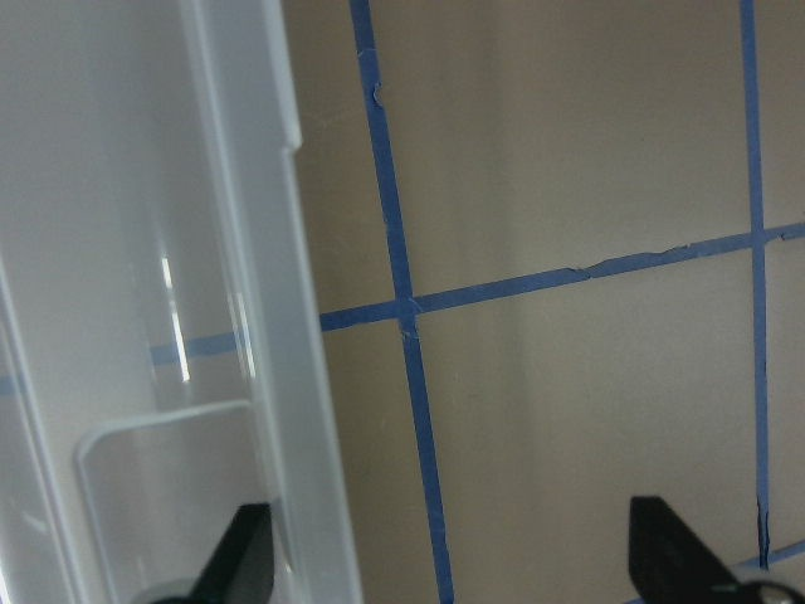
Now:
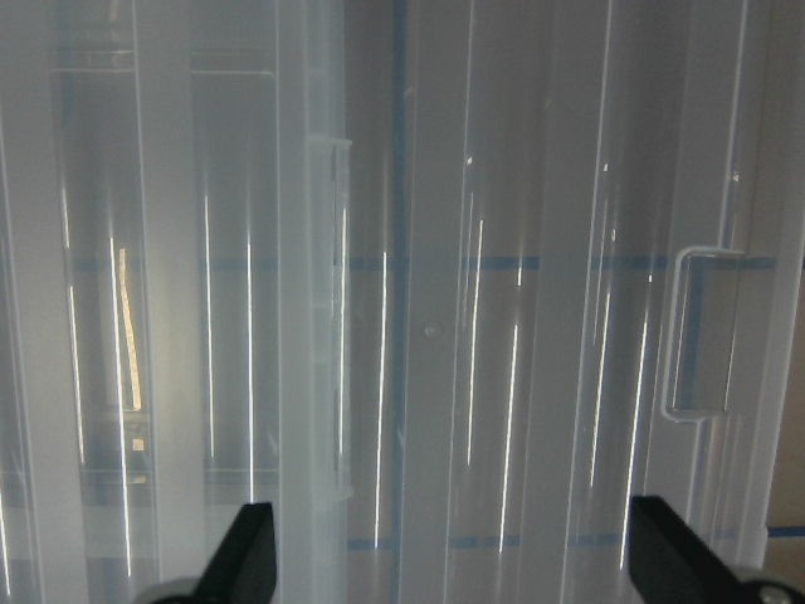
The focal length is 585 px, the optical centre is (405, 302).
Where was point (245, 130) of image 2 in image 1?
out of view
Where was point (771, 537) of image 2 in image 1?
out of view
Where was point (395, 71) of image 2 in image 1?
out of view
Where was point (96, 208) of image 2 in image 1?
out of view
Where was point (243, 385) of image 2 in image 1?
out of view
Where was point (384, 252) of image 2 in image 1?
out of view
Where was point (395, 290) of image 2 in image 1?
out of view
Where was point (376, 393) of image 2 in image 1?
out of view
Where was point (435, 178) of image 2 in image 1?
out of view
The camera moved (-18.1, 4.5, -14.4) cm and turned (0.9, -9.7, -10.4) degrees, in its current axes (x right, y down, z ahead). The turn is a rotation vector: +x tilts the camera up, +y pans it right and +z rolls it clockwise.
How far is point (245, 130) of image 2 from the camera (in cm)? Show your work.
In image 1: out of view, so can't triangulate
Depth ≈ 42.7 cm
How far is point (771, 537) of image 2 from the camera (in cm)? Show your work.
In image 1: out of view, so can't triangulate
Depth ≈ 51.6 cm
